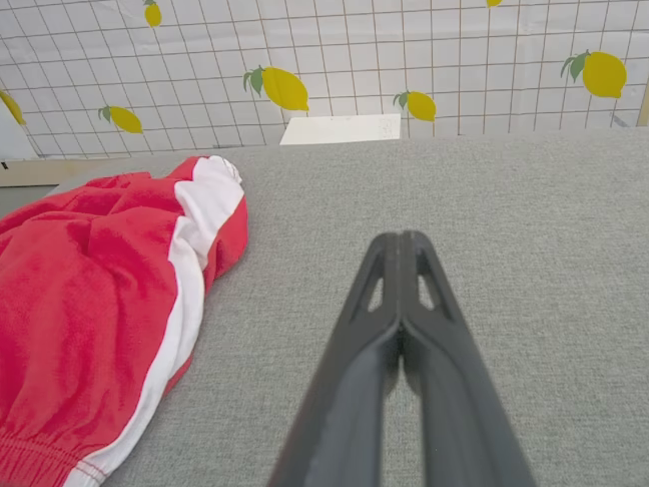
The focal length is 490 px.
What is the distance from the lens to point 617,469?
18.8 centimetres

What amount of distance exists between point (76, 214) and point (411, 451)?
0.766 ft

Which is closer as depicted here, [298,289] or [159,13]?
[298,289]

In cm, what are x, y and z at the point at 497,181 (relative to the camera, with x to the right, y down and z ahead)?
(12.7, -4.6, 34.6)

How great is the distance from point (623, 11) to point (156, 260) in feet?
2.735

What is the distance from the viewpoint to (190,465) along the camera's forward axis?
22.9cm

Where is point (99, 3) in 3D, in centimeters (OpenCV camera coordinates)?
(-38.8, -41.7, 85.9)

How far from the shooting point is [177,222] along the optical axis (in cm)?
29.5

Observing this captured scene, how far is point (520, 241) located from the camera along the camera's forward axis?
290mm

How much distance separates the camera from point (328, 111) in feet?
3.070

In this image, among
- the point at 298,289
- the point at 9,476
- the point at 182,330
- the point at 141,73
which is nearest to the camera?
the point at 9,476

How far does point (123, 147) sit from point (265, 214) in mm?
805

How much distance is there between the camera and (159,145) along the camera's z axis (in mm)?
1033

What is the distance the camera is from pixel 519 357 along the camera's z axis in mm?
233

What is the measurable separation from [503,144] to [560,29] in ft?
1.706

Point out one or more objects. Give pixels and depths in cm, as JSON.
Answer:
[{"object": "shorts", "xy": [62, 332], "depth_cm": 24.0}]

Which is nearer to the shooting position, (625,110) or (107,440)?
(107,440)

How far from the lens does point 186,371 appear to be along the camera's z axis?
0.872 feet
